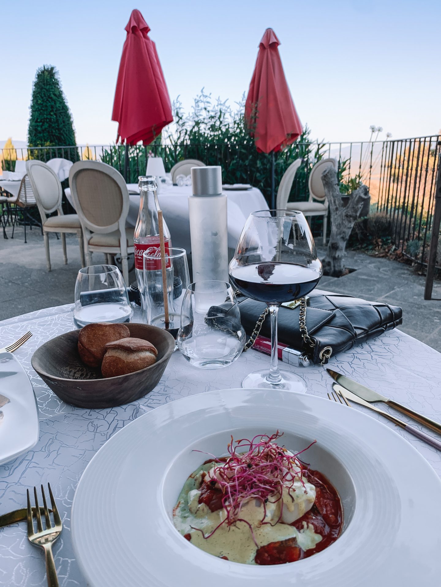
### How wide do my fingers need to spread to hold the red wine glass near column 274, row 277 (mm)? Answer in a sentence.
The span of the red wine glass near column 274, row 277 from edge to edge is 109 mm.

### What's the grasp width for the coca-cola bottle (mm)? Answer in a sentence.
The width across the coca-cola bottle works out to 59 mm.

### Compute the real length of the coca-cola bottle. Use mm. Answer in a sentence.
Tip to tip, the coca-cola bottle measures about 242 mm.

